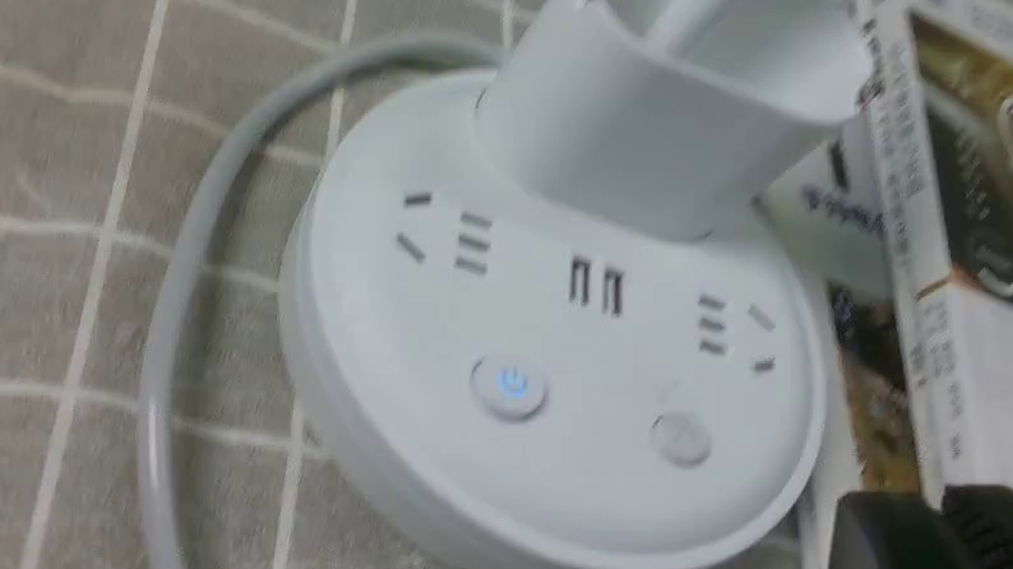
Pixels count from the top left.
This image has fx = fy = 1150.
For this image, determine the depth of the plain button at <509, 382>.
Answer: 23cm
